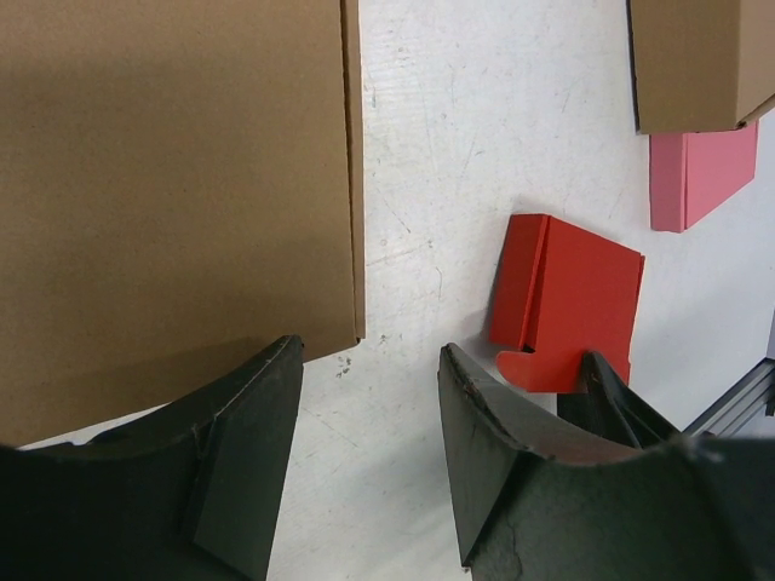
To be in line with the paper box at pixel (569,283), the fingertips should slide 11.8 cm right.
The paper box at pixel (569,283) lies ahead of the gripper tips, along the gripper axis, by 11.2 cm.
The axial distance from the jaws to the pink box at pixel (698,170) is 22.7 cm.
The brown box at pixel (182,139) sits 8.0 cm from the gripper's fingertips.
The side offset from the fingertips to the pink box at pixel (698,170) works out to 24.3 cm right.
